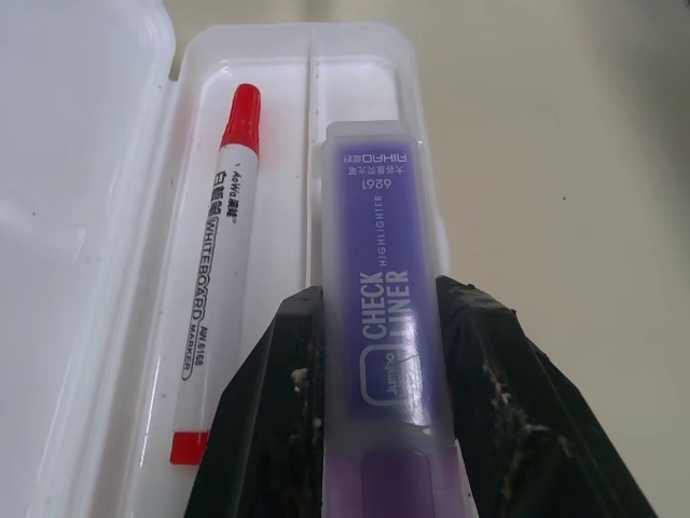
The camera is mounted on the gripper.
**How far does the camera sit from the spot at pixel (x=318, y=371)? Tell me briefly.**
That's 2.9 inches.

**How far does the camera sit from the red marker @ (x=217, y=281)? Tell me briefly.**
That's 5.0 inches.

**How far does the camera sit from the highlighter @ (x=382, y=291)? Tell me briefly.**
That's 3.4 inches.

